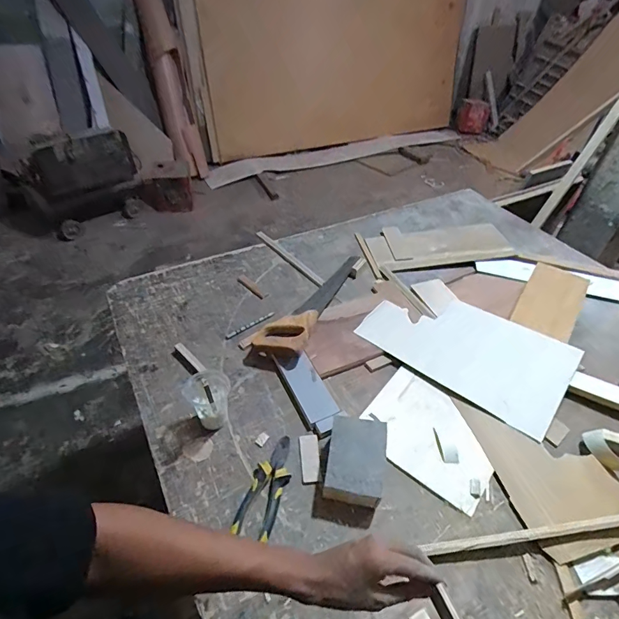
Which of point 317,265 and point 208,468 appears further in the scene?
point 317,265

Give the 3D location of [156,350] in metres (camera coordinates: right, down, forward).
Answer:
(-0.314, 0.083, 0.822)

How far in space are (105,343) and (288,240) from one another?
1.201 metres

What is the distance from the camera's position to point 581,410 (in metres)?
0.749

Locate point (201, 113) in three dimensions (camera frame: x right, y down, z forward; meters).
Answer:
(-0.679, -1.234, 2.536)

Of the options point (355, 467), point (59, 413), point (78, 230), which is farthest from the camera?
point (78, 230)

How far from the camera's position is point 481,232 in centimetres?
115.4

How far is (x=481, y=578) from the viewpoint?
1.812 ft

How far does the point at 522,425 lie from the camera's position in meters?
0.694

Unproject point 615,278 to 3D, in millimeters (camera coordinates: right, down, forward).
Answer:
(785, -79, 1032)

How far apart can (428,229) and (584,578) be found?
863mm

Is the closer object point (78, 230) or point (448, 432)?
point (448, 432)

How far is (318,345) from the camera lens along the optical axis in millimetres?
812

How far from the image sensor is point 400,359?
0.805 meters

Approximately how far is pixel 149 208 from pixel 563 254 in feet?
7.496

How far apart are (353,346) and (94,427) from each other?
1.245 metres

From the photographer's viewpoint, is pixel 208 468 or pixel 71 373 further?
pixel 71 373

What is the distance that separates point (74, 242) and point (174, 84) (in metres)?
1.128

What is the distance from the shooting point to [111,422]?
1584 millimetres

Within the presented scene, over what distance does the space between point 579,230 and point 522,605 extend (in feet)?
5.039

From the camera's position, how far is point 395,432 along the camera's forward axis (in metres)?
0.693

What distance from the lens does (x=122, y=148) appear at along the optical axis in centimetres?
239.6

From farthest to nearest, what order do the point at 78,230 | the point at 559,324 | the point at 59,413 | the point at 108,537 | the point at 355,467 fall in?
1. the point at 78,230
2. the point at 59,413
3. the point at 559,324
4. the point at 355,467
5. the point at 108,537
